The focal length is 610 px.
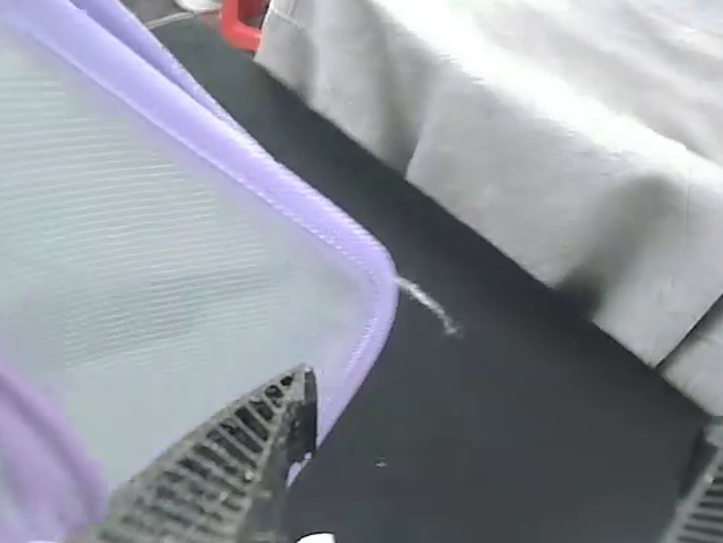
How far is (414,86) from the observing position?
51.0 cm

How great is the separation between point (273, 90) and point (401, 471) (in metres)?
0.414

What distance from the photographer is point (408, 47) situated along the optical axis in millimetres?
488

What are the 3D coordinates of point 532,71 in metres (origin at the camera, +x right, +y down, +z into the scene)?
(0.125, -0.146, 0.448)

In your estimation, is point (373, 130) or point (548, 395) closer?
point (548, 395)

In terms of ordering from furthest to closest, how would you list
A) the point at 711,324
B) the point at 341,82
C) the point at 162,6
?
the point at 162,6
the point at 341,82
the point at 711,324

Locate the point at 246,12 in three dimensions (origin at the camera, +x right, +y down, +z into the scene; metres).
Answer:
(-0.345, -0.777, 1.830)

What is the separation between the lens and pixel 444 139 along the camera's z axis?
19.87 inches

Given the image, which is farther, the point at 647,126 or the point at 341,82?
the point at 341,82

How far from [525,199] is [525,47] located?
0.114 meters

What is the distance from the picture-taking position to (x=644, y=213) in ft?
1.409

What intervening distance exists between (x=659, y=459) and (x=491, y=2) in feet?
1.172

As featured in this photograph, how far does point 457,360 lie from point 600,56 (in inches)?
9.58

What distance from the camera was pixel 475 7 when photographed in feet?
1.571

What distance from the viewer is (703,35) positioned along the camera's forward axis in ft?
1.371

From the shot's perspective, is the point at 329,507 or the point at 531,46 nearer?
the point at 329,507

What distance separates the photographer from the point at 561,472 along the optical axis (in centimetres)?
40.3

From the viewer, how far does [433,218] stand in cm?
53.9

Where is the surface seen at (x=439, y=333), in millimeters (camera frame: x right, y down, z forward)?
(59, 48, 461)

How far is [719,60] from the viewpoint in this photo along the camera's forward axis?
1.380 ft

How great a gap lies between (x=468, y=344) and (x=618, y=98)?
20.9cm

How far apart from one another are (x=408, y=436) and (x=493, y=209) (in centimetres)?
20.8

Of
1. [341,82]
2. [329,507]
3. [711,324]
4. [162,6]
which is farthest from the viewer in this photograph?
[162,6]
